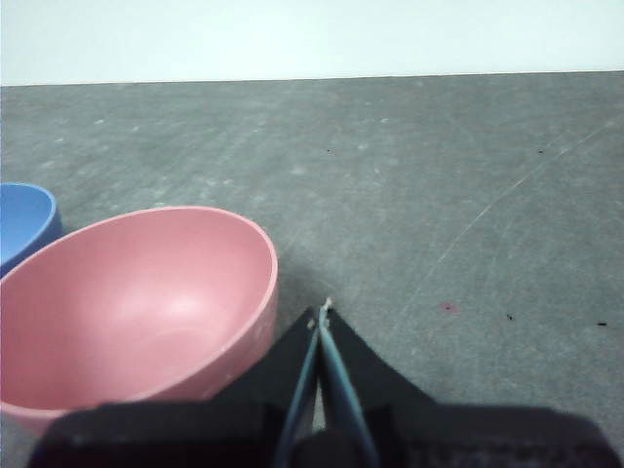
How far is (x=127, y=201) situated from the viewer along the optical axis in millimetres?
450

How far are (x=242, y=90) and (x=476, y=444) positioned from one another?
0.749 metres

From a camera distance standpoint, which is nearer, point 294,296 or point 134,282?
point 134,282

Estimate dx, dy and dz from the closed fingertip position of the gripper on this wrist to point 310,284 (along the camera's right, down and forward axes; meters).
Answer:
(-0.008, 0.008, 0.200)

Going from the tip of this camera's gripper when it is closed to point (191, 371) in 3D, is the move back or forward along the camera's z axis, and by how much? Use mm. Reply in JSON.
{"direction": "forward", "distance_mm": 31}

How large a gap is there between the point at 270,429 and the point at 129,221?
235mm

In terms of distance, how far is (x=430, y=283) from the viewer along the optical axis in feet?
1.024

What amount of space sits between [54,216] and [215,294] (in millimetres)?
125

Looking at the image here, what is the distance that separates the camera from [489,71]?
2.299 ft

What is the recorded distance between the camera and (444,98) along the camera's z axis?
2.032ft

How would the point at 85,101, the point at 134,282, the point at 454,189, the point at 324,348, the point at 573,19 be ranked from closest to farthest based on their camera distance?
the point at 324,348, the point at 134,282, the point at 454,189, the point at 573,19, the point at 85,101

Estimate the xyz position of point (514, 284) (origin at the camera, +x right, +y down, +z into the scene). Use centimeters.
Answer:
(13.4, 3.6, 30.4)

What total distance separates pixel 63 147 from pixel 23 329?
0.441 meters

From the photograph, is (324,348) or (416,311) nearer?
(324,348)

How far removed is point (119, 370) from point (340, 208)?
228 millimetres

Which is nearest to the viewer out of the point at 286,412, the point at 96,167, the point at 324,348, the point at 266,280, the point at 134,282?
the point at 286,412

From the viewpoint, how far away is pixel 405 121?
562 millimetres

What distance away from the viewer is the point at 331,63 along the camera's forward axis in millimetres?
745

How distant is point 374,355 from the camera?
99 millimetres

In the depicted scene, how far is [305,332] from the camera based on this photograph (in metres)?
0.109

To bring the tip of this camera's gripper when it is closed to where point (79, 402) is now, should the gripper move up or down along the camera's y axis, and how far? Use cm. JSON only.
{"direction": "down", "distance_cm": 5.7}

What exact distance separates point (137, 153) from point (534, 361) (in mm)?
491

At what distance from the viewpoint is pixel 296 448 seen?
6.7 centimetres

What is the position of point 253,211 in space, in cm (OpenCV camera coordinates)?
(-6.2, -2.0, 41.5)

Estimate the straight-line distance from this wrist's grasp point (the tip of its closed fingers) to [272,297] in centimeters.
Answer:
7.2

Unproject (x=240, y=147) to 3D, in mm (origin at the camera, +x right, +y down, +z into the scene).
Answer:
(-97, -104, 539)

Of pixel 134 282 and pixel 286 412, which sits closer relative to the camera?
pixel 286 412
